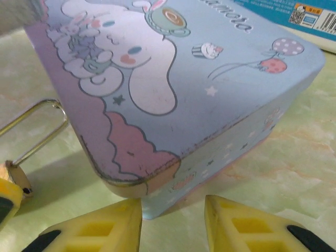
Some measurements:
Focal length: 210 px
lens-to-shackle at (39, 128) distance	6.9 in
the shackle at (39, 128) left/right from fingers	4.5 in to the left
